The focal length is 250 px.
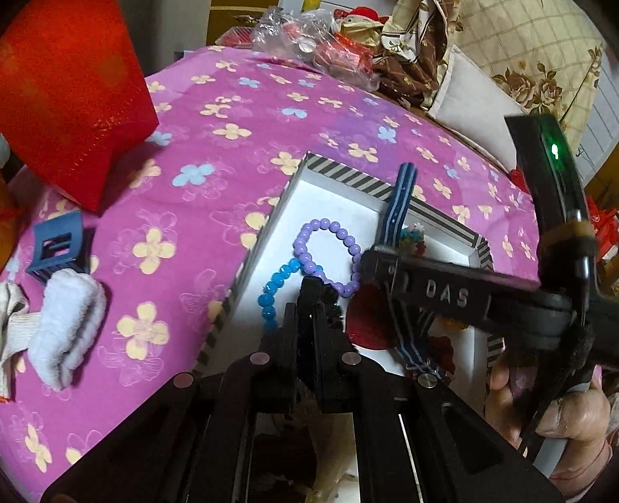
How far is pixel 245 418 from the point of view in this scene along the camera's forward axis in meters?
0.05

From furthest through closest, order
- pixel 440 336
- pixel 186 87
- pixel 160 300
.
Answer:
1. pixel 186 87
2. pixel 440 336
3. pixel 160 300

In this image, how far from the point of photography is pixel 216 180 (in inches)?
8.86

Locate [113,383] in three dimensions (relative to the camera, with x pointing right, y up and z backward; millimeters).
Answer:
(-132, -90, -109)

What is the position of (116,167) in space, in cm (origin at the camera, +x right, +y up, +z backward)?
(-21.2, 9.4, -19.8)

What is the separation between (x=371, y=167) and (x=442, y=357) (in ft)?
0.79

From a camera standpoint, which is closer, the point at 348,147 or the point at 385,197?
the point at 385,197

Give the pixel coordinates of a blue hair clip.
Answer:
(57, 248)

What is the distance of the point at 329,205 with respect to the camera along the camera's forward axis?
237 millimetres

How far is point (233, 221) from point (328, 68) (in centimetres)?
62.9

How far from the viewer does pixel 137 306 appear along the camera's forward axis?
14.4cm

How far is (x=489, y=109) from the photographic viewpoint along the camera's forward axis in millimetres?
594

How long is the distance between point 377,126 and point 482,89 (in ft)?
2.21

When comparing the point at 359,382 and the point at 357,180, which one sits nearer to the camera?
the point at 359,382

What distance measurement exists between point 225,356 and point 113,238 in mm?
140

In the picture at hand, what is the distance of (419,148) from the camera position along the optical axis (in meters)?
0.39

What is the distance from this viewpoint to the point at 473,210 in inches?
12.32

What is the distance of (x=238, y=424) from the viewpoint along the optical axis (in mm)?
48
